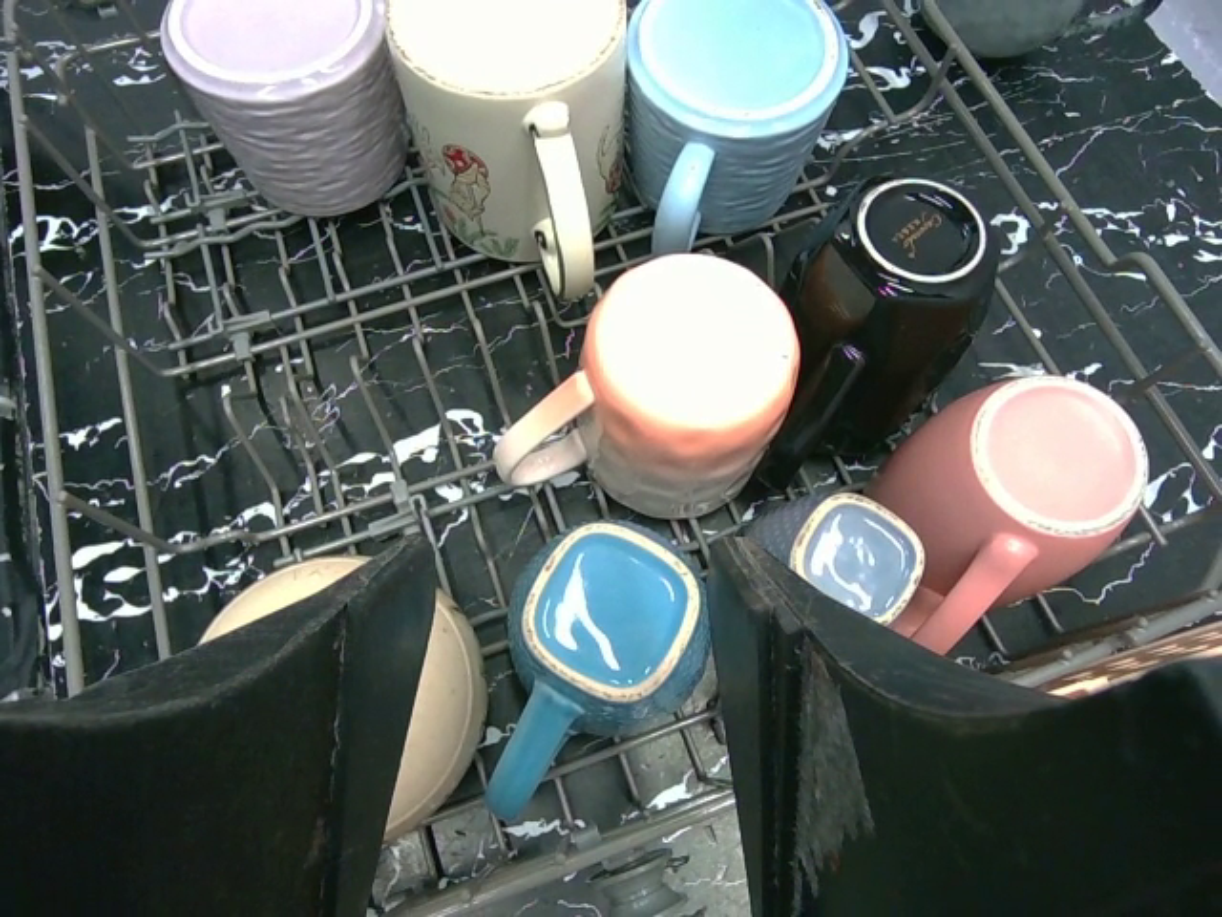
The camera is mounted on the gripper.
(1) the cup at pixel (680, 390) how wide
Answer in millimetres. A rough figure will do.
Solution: 82
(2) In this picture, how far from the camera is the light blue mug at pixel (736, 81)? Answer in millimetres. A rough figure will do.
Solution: 330
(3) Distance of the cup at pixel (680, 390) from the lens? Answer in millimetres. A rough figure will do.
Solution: 268
